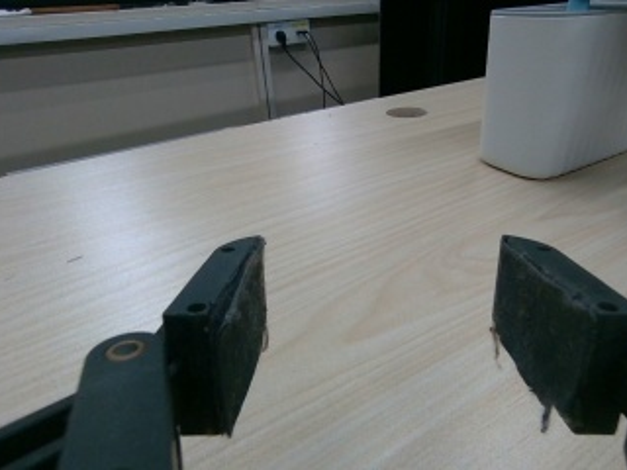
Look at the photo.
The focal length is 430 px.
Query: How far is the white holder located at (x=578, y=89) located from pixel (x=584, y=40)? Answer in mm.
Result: Around 32 mm.
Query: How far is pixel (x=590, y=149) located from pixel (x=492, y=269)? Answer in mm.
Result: Around 172 mm.
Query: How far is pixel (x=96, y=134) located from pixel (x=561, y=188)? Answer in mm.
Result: Around 1457 mm.
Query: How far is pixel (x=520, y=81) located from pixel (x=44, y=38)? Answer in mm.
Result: Around 1357 mm.
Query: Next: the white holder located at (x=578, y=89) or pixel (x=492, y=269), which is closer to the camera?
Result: Pixel (x=492, y=269).
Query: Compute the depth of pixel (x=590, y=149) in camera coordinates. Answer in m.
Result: Around 0.310 m.
